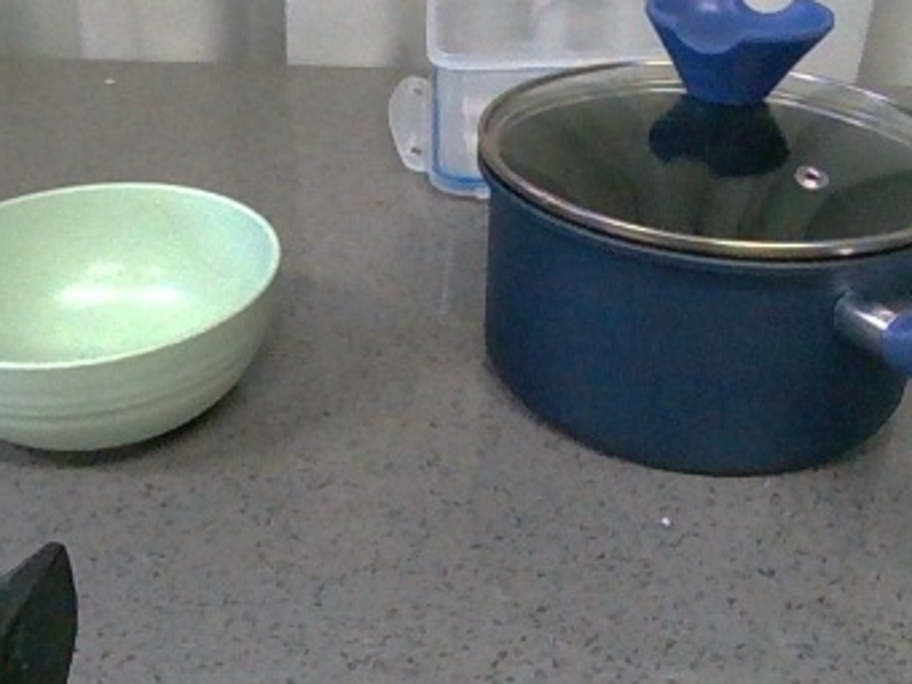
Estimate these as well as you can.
Need to know: does aligning with the green bowl @ (79, 320) require a leftward move of the jaws?
Answer:
Yes.
Teleop check — nudging the hand 13cm forward, would it still be short of the green bowl @ (79, 320)?
Answer:
Yes.
